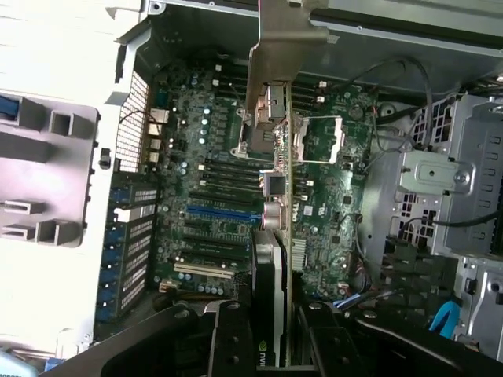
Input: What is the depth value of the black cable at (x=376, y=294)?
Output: 34.1 cm
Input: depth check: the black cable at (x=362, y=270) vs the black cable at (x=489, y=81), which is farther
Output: the black cable at (x=362, y=270)
